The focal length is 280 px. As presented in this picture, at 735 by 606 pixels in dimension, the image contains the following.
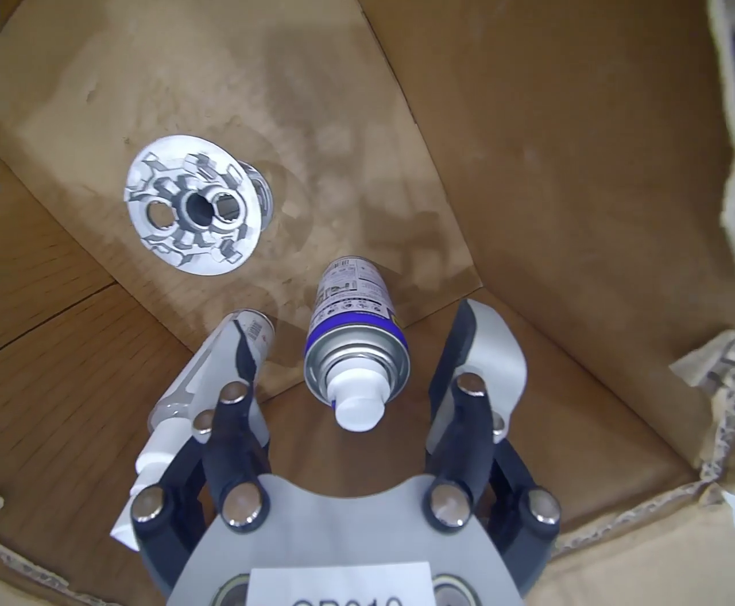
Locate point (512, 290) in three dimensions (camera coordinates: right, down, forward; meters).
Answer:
(0.086, -0.005, 0.153)

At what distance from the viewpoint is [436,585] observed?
0.046m

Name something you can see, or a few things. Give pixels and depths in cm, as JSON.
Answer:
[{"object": "cardboard box", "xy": [546, 144], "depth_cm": 7.2}]

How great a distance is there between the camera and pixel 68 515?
0.110 metres

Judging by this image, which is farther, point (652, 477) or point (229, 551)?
point (652, 477)

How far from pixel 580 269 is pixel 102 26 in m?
0.244

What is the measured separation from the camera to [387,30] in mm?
118

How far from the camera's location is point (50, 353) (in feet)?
0.434

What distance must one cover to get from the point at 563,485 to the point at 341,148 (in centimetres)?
18.3

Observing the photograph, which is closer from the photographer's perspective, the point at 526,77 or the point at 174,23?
the point at 526,77

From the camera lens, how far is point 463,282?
7.89 inches

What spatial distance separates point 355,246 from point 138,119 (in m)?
0.140

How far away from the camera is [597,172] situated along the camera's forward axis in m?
0.062

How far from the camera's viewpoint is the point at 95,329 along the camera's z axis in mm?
159

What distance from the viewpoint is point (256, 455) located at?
67mm

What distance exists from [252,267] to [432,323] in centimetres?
13.3

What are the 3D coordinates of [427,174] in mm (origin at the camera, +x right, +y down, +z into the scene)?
(41, -76, 165)

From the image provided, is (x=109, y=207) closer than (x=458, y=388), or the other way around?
(x=458, y=388)
